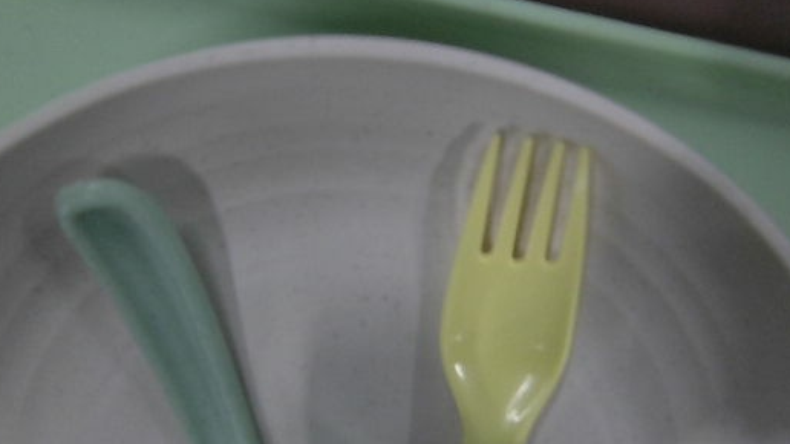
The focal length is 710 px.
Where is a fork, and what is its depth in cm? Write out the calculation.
Location: (513, 291)
Endpoints: (447, 377), (553, 393)
Size in pixels = √((553 − 447)² + (393 − 377)²) = 107 px
True size ≈ 2.1 cm
Depth = focal length × true size / size in pixels = 710 × 2.1 / 107 = 13.9 cm
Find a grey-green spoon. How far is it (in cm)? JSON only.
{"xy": [115, 225], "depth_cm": 12.9}
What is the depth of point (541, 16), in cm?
12.6
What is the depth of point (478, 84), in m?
0.109
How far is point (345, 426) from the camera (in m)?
0.149
